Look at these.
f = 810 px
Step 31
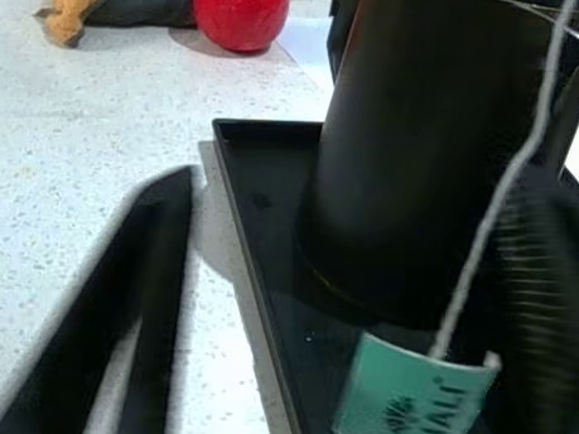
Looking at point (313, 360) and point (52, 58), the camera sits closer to point (313, 360).
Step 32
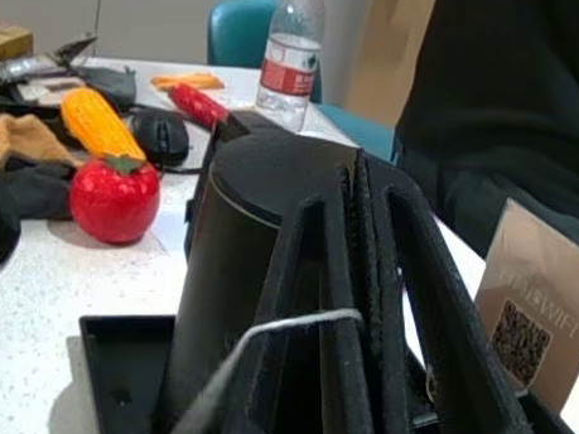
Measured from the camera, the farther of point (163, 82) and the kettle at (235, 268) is point (163, 82).
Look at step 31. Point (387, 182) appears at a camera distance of 39.8 centimeters.
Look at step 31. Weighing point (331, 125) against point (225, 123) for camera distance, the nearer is point (331, 125).
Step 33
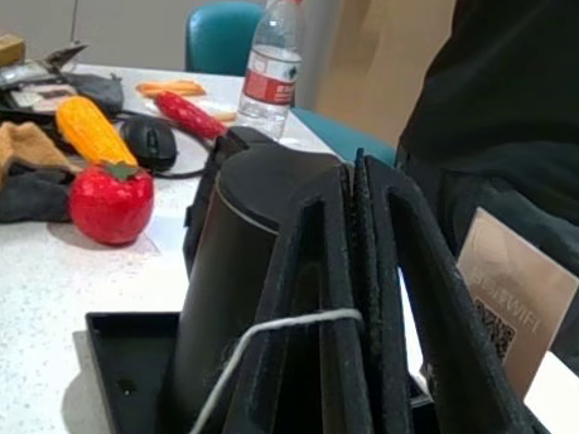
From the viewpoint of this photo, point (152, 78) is 119.9 centimeters away.
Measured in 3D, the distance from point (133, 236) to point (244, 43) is 103.6 centimeters.
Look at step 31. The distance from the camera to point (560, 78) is 34.1 centimeters.
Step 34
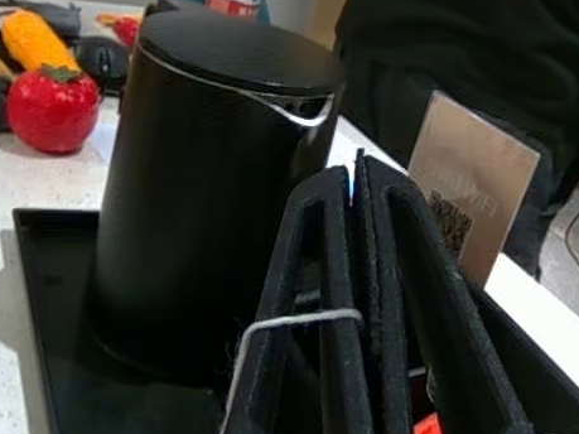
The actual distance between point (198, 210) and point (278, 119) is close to 6.7 centimeters.
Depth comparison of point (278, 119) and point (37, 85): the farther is point (37, 85).
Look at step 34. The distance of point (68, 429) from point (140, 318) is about 7.5 centimeters.
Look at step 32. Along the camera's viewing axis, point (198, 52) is 225.5 centimeters out.
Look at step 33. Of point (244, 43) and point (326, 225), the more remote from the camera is point (244, 43).
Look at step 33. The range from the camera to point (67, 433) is 53.5 centimeters.
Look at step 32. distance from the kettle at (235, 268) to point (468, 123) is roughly 49.3 centimeters
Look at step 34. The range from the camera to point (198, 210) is 42.9 centimeters.
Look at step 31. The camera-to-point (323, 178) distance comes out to 43.6 centimeters.
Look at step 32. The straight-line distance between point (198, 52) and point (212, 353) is 190.7 centimeters.
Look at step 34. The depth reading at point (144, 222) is 44.4 centimeters.
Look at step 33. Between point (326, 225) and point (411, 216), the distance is 1.3 centimeters.
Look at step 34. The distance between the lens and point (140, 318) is 46.4 centimeters.
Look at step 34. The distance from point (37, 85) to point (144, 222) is 31.6 centimeters.
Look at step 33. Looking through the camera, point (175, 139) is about 103.0 centimeters away.
